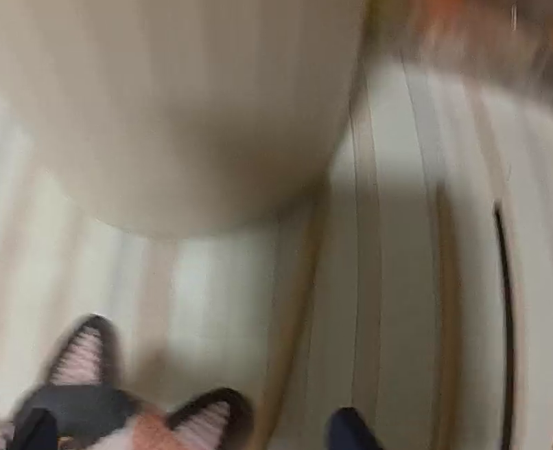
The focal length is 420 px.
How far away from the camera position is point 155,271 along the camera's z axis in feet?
0.61

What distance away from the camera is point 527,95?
26.1 centimetres

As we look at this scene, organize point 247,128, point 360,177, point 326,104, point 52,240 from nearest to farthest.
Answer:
point 247,128
point 326,104
point 52,240
point 360,177

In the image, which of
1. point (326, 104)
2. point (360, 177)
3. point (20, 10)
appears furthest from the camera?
point (360, 177)

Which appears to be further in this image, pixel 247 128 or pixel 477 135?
pixel 477 135

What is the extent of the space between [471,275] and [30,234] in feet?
0.75

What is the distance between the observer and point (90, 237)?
0.19 metres

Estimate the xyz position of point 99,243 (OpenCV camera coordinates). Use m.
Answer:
(-0.085, 0.007, 0.190)

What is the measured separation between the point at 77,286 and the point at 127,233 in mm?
36

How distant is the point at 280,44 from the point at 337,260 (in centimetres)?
11.2

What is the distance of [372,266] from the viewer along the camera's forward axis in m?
0.20

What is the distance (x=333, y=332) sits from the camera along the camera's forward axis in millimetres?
183

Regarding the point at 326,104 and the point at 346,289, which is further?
the point at 346,289

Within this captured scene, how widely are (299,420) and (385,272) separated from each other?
0.08 metres

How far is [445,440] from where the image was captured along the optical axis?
0.17 metres

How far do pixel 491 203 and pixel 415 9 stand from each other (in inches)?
4.94

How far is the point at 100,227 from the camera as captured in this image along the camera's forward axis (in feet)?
0.63

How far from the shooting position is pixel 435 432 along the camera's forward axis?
0.556 feet

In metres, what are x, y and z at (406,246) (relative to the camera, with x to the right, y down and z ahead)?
(0.065, 0.009, 0.203)

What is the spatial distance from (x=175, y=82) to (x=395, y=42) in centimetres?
19.7

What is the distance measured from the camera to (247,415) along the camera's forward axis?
0.17 m

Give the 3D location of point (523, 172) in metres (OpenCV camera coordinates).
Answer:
(0.159, -0.039, 0.235)

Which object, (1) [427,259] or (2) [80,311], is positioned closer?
(2) [80,311]
